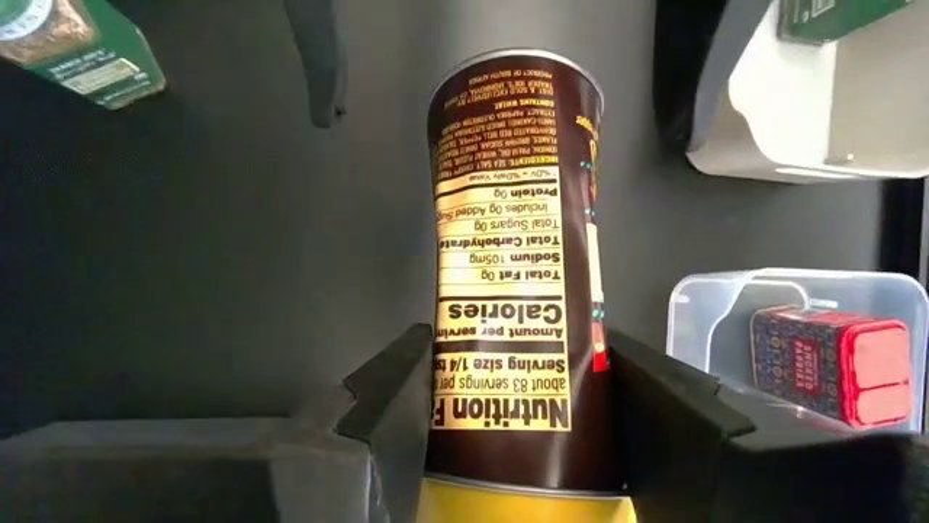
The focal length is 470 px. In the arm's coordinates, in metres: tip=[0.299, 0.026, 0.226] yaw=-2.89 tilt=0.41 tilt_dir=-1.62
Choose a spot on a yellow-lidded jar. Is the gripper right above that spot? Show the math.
Yellow-lidded jar: pixel (511, 249)
Spot straight below the gripper: (519, 342)
Error right in the picture: about -0.004 m
Error up in the picture: about 0.021 m
Picture right, in the arm's axes = (cos(yaw), sin(yaw)) = (cos(-2.89), sin(-2.89)) = (-0.969, -0.249)
Picture up, in the arm's axes = (-sin(yaw), cos(yaw)) = (0.249, -0.969)
Move = error right * picture right + error up * picture up = -0.004 * (-0.969, -0.249) + 0.021 * (0.249, -0.969) = (0.009, -0.019) m
New position = tip + move = (0.299, 0.026) + (0.009, -0.019) = (0.308, 0.007) m
Distance to move = sqrt(0.009^2 + (-0.019)^2) = 0.021 m
Lined up (within 0.02 m)? 0.021 >= 0.02, so no
